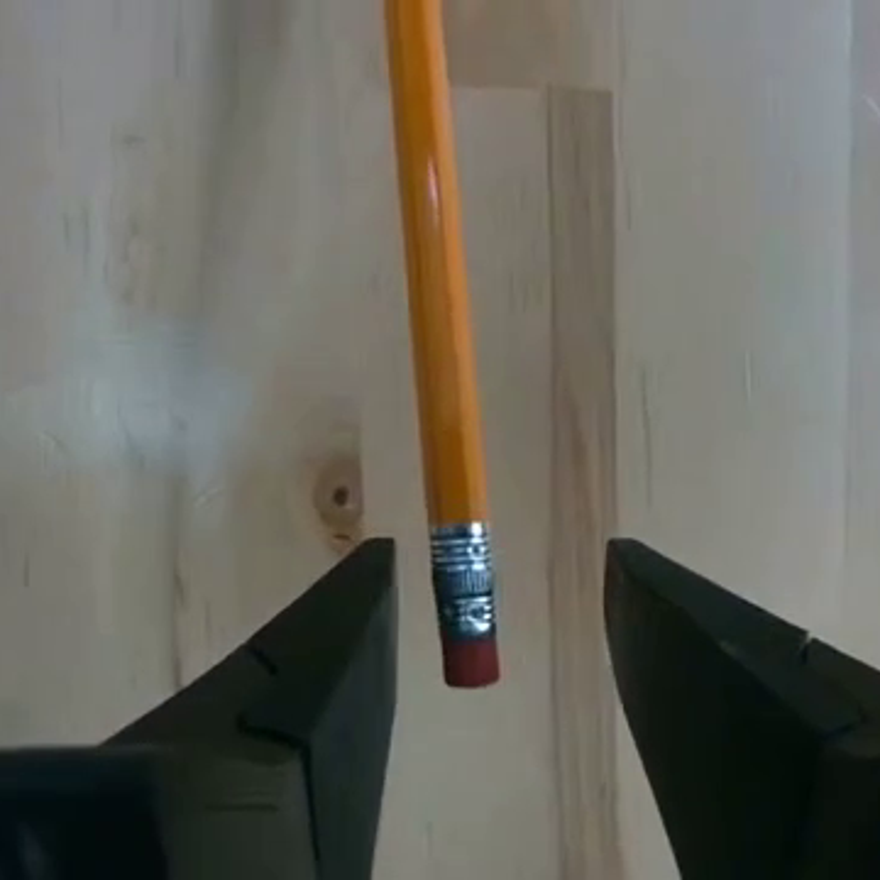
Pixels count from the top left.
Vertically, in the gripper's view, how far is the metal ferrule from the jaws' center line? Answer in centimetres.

Up 1.3cm.

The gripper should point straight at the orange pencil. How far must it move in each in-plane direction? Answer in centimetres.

Left 1.4cm; up 6.4cm.

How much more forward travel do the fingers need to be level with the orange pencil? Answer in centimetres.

~0.6cm.

